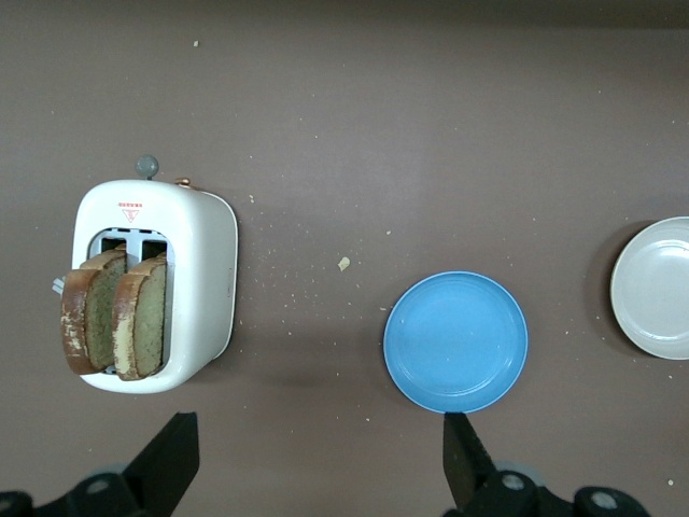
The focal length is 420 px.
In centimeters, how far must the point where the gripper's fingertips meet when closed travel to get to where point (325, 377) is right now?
43.8

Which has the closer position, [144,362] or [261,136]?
[144,362]

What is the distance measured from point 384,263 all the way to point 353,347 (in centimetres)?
12.6

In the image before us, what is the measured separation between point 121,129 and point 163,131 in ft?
0.190

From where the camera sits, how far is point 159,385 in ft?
1.401

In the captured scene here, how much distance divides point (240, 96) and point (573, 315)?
55.7 centimetres

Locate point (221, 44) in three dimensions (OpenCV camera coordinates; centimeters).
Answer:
(-17.3, -29.8, 56.4)

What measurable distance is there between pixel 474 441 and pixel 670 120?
659 mm

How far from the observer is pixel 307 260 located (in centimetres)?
58.1

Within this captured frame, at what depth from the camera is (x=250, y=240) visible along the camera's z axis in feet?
1.899

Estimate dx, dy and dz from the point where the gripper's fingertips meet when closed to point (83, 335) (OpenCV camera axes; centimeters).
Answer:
(-21.5, -0.1, 18.8)

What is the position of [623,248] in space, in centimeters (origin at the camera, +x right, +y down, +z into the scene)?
(37.5, -2.0, 56.3)

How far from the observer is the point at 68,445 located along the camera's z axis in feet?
1.937

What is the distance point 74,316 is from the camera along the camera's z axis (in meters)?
0.347

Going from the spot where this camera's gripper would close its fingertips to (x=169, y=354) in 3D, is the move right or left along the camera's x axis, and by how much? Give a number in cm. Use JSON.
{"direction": "left", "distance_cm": 17.2}

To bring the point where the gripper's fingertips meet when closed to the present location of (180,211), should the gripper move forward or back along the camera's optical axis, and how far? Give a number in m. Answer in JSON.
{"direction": "forward", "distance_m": 0.256}

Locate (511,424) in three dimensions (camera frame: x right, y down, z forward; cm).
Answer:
(23.5, 23.3, 59.7)

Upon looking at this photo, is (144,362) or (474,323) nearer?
(144,362)

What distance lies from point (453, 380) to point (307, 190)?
33.7cm

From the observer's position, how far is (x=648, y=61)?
0.572 metres

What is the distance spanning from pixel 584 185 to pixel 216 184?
51.1cm

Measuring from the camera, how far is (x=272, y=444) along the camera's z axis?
595 millimetres

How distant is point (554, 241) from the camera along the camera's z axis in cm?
58.3

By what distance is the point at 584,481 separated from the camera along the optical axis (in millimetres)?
602

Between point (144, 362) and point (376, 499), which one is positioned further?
point (376, 499)
